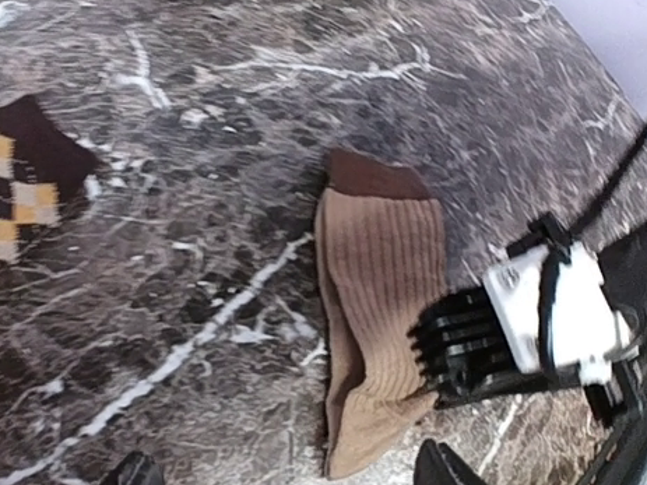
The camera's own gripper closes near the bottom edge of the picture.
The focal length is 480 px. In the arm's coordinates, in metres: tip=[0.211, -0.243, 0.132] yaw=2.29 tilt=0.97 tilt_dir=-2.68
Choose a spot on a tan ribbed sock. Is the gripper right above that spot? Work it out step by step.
Tan ribbed sock: at (379, 220)
Going straight down, the gripper lands at: (193, 464)
Gap right in the picture ≈ 0.099 m
Gap up in the picture ≈ 0.133 m
Picture right, in the arm's axes = (cos(yaw), sin(yaw)) = (cos(2.29), sin(2.29)) = (-0.659, 0.752)
Picture up, in the arm's axes = (-sin(yaw), cos(yaw)) = (-0.752, -0.659)
Move = gap right × picture right + gap up × picture up = 0.099 × (-0.659, 0.752) + 0.133 × (-0.752, -0.659) = (-0.165, -0.013) m
Target = tip + move = (0.211, -0.243) + (-0.165, -0.013) = (0.046, -0.256) m
Distance to move = √((-0.165)² + (-0.013)²) = 0.166 m
Lined up (within 0.02 m)? 0.166 ≥ 0.02, so no
